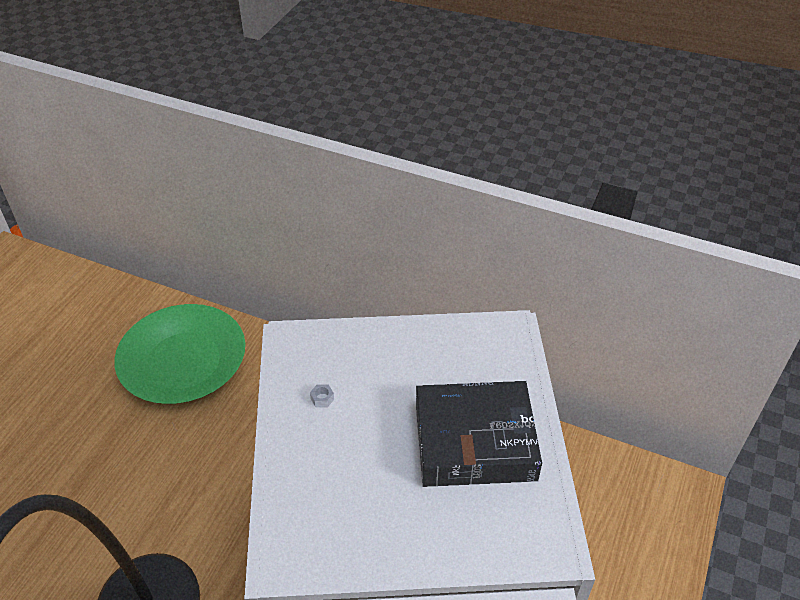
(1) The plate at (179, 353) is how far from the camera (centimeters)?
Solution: I'd estimate 121.0 centimetres.
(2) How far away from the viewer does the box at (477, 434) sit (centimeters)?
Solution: Close to 60.8 centimetres.
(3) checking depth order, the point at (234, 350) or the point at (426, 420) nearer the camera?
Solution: the point at (426, 420)
